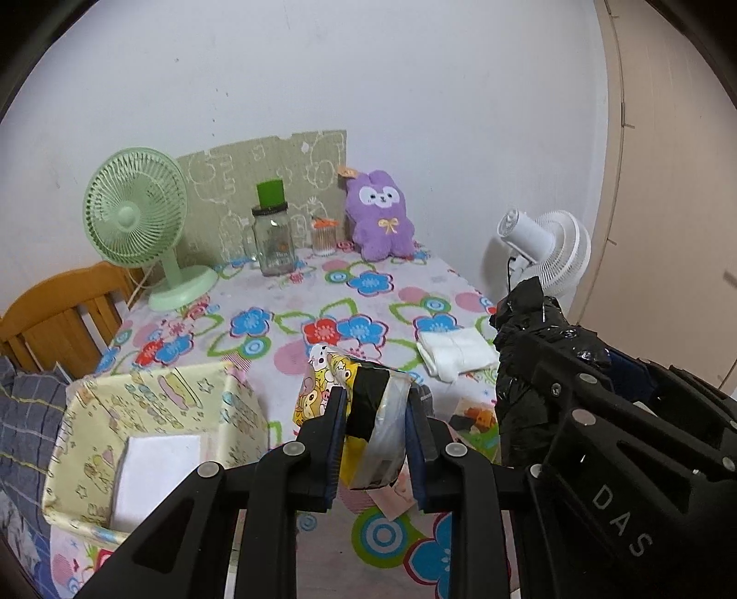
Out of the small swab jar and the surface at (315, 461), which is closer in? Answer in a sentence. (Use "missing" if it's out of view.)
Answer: Of the small swab jar and the surface at (315, 461), the lower depth value goes to the surface at (315, 461).
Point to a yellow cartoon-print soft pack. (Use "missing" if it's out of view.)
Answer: (364, 410)
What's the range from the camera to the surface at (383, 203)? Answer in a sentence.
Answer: The distance between the camera and the surface at (383, 203) comes out to 22.4 in.
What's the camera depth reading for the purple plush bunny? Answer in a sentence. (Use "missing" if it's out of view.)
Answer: The scene depth at the purple plush bunny is 22.2 in.
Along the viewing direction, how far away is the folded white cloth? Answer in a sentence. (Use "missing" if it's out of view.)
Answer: The z-distance from the camera to the folded white cloth is 12.3 in.
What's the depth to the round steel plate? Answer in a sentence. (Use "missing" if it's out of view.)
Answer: missing
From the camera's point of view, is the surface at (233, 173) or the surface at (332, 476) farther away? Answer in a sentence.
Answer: When the surface at (332, 476) and the surface at (233, 173) are compared by camera distance, the farther is the surface at (233, 173).
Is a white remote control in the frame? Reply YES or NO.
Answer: NO.
